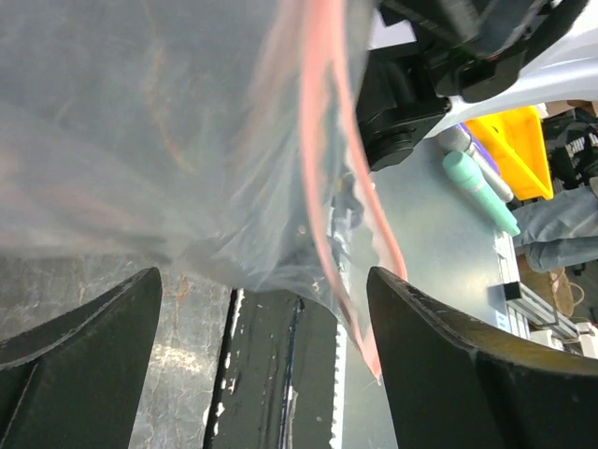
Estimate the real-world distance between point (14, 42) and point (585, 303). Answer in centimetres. 417.3 centimetres.
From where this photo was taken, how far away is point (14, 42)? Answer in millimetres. 256 millimetres.
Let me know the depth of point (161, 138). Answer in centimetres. 31.5 centimetres.
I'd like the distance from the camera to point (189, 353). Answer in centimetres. 27.4 centimetres.
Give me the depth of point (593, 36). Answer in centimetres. 27.9 centimetres.
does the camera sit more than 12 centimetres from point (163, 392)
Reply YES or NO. YES.
